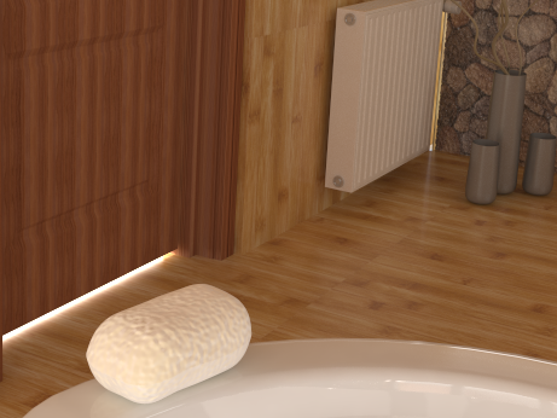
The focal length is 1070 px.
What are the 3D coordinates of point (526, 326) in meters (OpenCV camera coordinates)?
(0.65, 0.31, 2.85)

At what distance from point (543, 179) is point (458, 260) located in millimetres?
793

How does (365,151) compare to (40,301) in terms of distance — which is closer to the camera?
(40,301)

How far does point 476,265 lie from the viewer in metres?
3.25

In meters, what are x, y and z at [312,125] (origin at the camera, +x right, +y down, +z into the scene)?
(0.11, -0.27, 3.45)

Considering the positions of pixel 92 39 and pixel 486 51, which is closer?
pixel 92 39

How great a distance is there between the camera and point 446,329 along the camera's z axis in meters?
2.81

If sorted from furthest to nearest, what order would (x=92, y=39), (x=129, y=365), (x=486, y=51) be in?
(x=486, y=51) → (x=92, y=39) → (x=129, y=365)

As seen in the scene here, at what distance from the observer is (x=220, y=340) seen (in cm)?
100

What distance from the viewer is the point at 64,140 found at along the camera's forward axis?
8.66ft

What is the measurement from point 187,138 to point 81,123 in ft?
1.49

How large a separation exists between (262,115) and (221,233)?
1.20 ft

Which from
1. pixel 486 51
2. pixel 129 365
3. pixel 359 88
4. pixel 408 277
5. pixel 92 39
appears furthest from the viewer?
pixel 486 51

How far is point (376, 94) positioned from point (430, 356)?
2504mm

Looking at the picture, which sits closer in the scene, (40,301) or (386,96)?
(40,301)

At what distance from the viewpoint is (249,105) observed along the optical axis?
307 centimetres

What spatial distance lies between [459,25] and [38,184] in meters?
2.21

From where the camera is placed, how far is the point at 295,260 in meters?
3.21

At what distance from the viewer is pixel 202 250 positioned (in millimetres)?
3193

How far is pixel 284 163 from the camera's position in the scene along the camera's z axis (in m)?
3.34

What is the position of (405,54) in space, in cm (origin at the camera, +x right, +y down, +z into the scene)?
(44, -53, 368)

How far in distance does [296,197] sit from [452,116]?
116 centimetres

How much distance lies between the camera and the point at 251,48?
3.02 m
